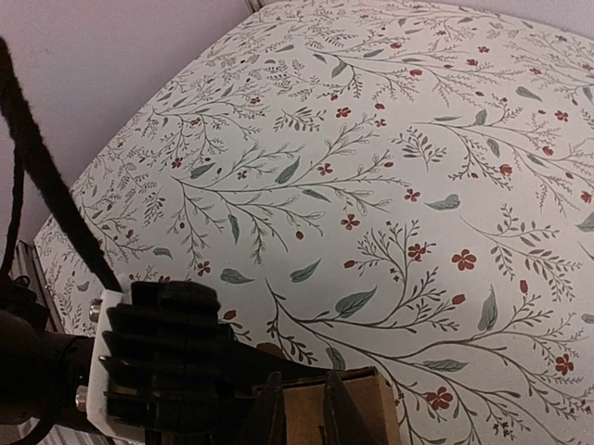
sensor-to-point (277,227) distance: 26.8 cm
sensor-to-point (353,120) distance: 30.9 cm
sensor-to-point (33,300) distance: 16.0 cm
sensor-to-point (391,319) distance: 19.8 cm
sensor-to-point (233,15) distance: 62.0 cm
